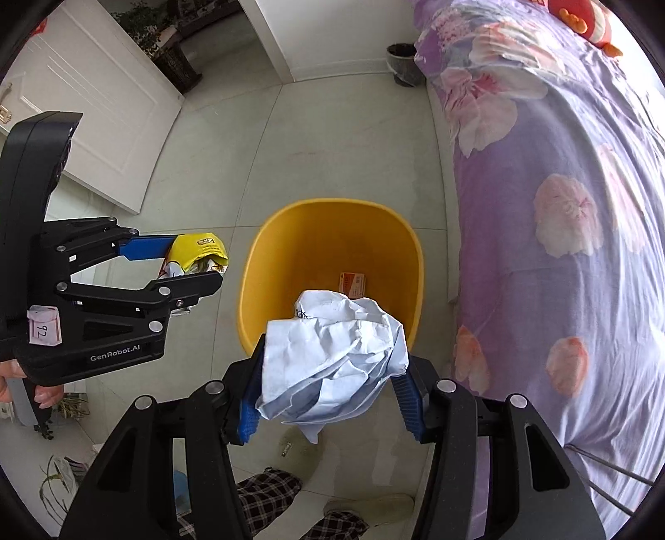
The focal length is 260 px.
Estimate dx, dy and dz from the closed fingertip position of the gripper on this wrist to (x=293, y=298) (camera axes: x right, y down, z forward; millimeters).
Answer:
(-70, 8, 317)

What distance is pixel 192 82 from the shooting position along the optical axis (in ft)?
3.996

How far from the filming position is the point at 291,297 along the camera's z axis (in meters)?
0.438

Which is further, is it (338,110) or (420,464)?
(338,110)

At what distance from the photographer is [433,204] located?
672 mm

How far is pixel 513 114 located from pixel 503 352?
244 millimetres

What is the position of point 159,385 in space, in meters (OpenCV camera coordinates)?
(-0.650, 0.420, 0.733)

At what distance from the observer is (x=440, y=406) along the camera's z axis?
7.0 centimetres

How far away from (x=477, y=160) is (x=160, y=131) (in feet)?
5.156

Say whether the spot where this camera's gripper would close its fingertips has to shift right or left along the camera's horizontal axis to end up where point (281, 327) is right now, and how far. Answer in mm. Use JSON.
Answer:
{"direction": "left", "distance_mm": 21}

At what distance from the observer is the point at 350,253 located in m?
0.455

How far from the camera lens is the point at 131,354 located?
0.081 m

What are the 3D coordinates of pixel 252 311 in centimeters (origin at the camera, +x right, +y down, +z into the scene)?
(-10.4, 4.9, 31.7)

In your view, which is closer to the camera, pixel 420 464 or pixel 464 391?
pixel 464 391

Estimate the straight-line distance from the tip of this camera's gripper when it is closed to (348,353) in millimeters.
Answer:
45

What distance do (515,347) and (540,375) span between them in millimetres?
33

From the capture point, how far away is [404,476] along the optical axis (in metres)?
0.500

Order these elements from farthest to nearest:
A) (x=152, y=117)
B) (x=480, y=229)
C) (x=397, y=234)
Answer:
(x=152, y=117) → (x=397, y=234) → (x=480, y=229)

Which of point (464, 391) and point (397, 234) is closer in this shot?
point (464, 391)

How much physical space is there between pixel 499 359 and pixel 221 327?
73.9cm

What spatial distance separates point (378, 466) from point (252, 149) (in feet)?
3.754

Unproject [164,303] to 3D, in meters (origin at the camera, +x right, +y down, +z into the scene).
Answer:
(-0.086, 0.015, 0.110)

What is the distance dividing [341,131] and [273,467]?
1066 millimetres

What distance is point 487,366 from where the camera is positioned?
0.604ft

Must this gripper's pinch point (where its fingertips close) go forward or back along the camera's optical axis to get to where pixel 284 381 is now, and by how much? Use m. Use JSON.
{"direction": "back", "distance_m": 0.049}

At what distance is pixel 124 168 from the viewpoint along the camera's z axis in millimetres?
857

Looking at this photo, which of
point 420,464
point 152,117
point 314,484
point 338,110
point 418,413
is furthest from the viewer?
point 152,117
